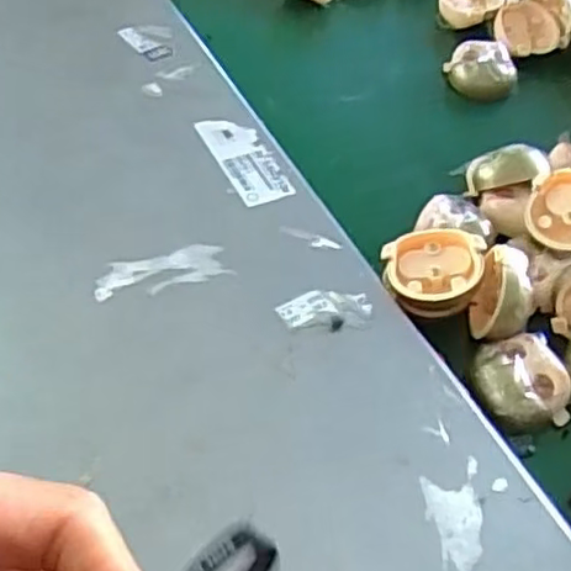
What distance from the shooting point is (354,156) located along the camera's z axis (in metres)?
0.54

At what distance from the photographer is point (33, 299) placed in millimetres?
394

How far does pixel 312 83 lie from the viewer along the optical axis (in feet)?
1.91

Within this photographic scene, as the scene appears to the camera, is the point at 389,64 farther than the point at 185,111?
Yes

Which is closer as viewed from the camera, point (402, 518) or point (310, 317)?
point (402, 518)

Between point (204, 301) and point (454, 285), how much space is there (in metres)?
0.13

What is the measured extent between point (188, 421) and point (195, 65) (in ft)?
0.88

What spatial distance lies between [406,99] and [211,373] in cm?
29.0

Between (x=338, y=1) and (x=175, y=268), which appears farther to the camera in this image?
(x=338, y=1)

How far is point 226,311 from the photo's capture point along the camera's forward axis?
0.40 meters

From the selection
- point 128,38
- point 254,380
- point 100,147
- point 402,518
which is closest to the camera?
point 402,518

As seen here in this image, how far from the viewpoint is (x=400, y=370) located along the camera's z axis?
37.9 cm

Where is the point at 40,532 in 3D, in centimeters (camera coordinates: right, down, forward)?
(-5.8, 5.8, 19.1)

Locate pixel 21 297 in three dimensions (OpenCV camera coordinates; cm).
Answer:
(-13.1, 0.6, 39.4)

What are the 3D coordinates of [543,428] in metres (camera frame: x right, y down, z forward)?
(0.128, 0.070, 0.407)

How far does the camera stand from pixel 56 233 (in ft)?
1.41

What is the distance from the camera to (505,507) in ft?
1.13

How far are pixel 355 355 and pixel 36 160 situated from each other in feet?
0.75

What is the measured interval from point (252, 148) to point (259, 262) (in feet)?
0.30

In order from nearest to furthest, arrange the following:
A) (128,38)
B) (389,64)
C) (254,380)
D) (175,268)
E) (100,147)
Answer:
(254,380)
(175,268)
(100,147)
(128,38)
(389,64)

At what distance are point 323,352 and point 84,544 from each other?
208 mm

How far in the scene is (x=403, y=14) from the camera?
63.6 cm

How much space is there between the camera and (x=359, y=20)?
0.63m
